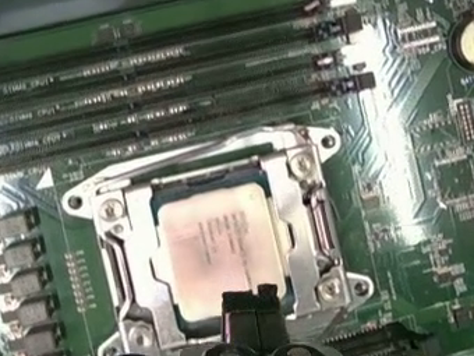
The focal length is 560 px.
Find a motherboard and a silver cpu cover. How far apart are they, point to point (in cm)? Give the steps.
Motherboard: at (17, 211), depth: about 19.4 cm
Silver cpu cover: at (197, 224), depth: about 19.3 cm
Offset in the image plane: about 6.3 cm
Depth offset = 19.4 - 19.3 = 0.1 cm
Straight-line distance = sqrt(offset in the image plane^2 + depth offset^2) = sqrt(6.3^2 + 0.1^2) = 6.3 cm
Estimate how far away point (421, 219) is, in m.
0.208
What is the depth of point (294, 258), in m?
0.197
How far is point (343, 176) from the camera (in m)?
0.206
